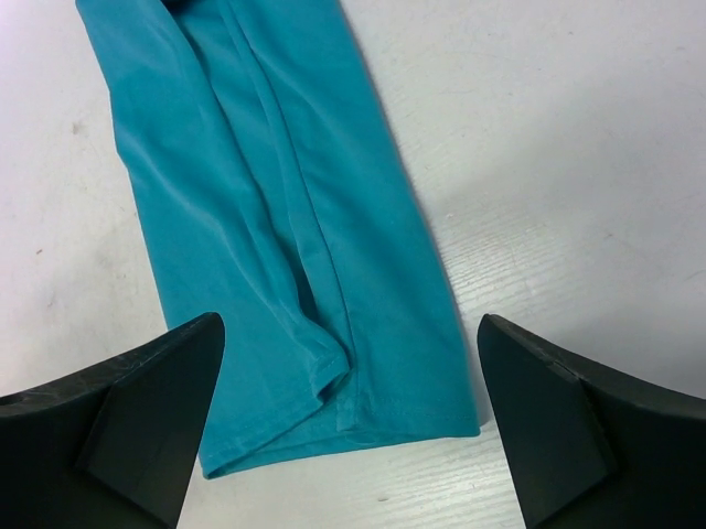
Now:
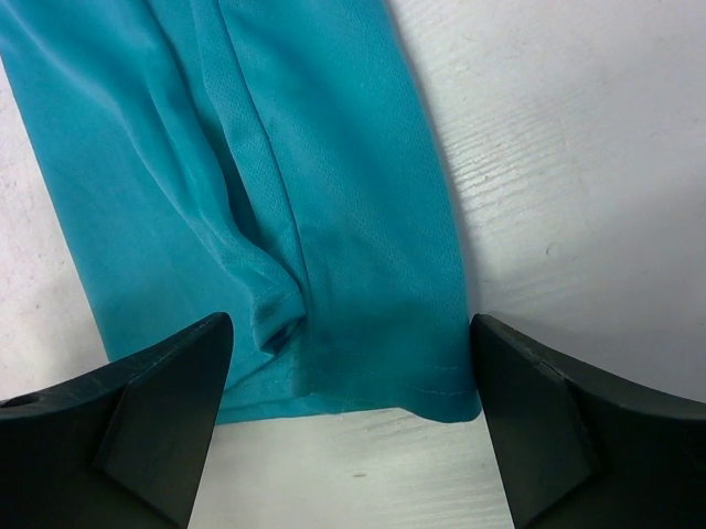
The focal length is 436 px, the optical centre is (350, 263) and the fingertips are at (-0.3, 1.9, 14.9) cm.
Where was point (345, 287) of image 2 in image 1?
[380, 352]
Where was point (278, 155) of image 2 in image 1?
[336, 264]
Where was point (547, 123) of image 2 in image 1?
[504, 250]
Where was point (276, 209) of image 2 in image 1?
[332, 300]
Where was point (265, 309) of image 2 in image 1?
[321, 367]
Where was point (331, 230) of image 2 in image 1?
[371, 314]
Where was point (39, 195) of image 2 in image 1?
[143, 285]
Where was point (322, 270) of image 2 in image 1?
[364, 341]
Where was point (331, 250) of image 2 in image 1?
[371, 327]
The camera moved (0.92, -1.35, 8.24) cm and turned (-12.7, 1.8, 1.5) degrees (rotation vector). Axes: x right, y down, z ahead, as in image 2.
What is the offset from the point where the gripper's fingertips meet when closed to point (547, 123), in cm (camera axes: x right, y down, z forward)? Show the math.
Match in image 1: (504, 250)
Lens distortion: small
Without the rotation = (504, 250) rotated by (12.7, -1.8, -1.5) degrees = (492, 148)
Disparity in x = 492 - 547 = -55 px
Pixels from centre = 492 - 350 = 142 px
Depth = (focal length × move right - pixels from centre × move ahead) / disparity = (436 × 0.92 - 142 × 8.24) / (-55) = (401.12 - 1170.08) / (-55) = -768.96 / (-55) = 14.0 cm
Right of the camera = (x - centre x) × depth / focal length = (547 - 350) × 14.0 / 436 = 6.3 cm
Down from the camera = (y - centre y) × depth / focal length = (123 - 263) × 14.0 / 436 = -4.5 cm
From the fingertips = (right, down, depth) - fingertips = (6.3, -4.5, 14.0) - (-0.3, 1.9, 14.9) = (6.6, -6.4, -0.9) cm
Between the fingers? no
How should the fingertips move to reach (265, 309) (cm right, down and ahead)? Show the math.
Match in image 1: (321, 367)
Lens distortion: small
Without the rotation = (321, 367) rotated by (12.7, -1.8, -1.5) degrees = (310, 269)
Disparity in x = 310 - 265 = 45 px
Pixels from centre = 310 - 350 = -40 px
Depth = (focal length × move right - pixels from centre × move ahead) / disparity = (436 × 0.92 - (-40) × 8.24) / 45 = (401.12 - (-329.6)) / 45 = 730.72 / 45 = 16.2 cm
Right of the camera = (x - centre x) × depth / focal length = (265 - 350) × 16.2 / 436 = -3.2 cm
Down from the camera = (y - centre y) × depth / focal length = (309 - 263) × 16.2 / 436 = 1.7 cm
From the fingertips = (right, down, depth) - fingertips = (-3.2, 1.7, 16.2) - (-0.3, 1.9, 14.9) = (-2.9, -0.2, 1.3) cm
Between the fingers? maybe
